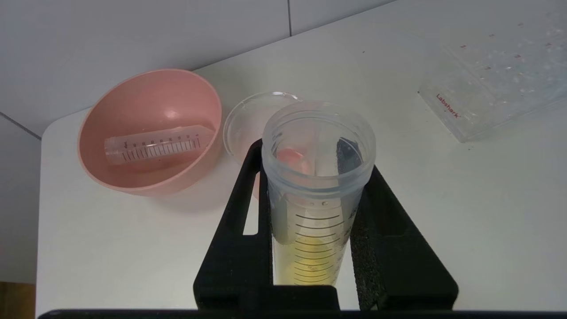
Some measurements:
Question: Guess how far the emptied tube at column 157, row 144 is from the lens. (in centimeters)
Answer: That's 31.9cm.

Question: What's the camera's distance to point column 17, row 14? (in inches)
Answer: The depth is 11.3in.

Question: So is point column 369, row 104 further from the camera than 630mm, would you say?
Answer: No.

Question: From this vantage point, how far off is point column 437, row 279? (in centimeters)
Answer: Around 6.5cm.

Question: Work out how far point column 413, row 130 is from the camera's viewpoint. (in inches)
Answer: 13.8in.

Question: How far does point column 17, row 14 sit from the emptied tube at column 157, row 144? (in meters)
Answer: It's about 0.185m.

